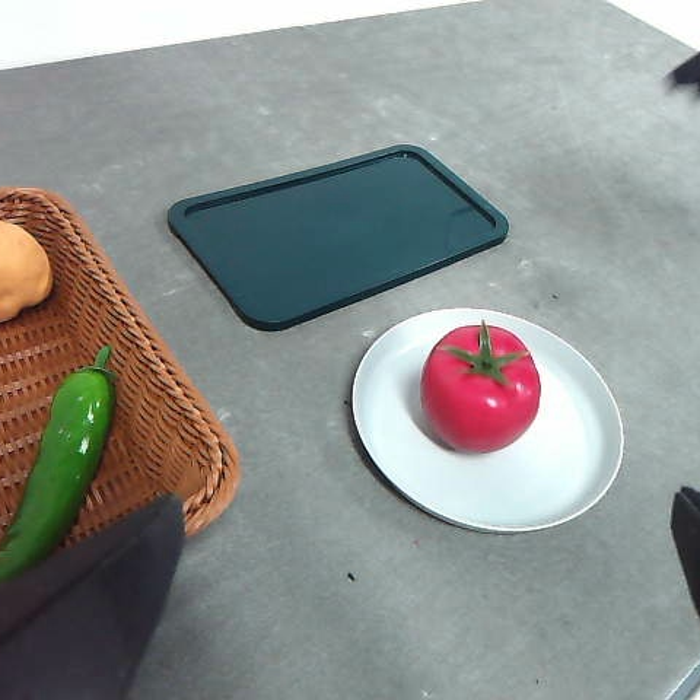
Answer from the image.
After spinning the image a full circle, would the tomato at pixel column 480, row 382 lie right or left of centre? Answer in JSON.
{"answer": "right"}

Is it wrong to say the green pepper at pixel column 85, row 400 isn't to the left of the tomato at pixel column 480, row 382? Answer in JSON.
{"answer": "yes"}

